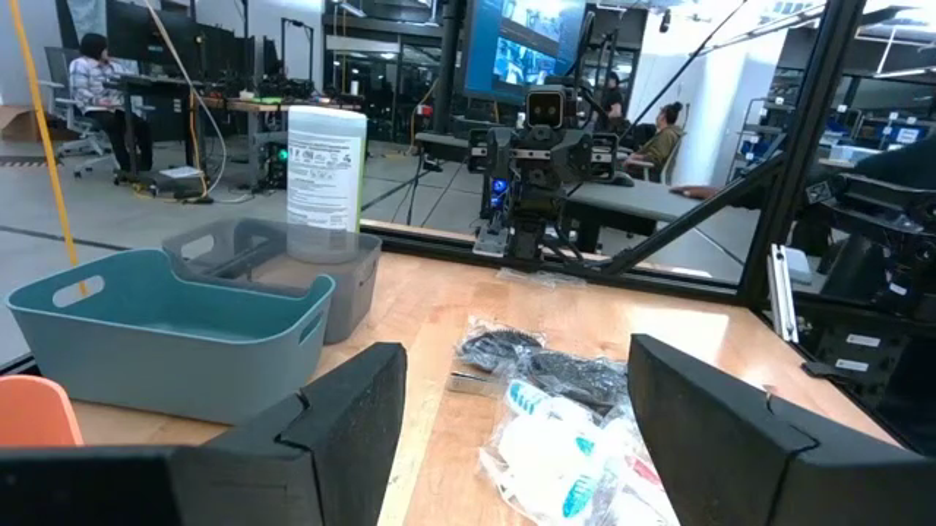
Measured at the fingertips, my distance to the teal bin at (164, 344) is 29.0 centimeters.
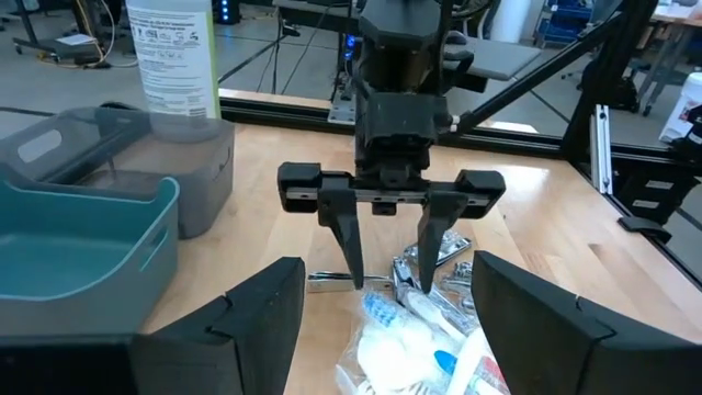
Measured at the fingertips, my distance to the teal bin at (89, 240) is 34.8 centimeters.
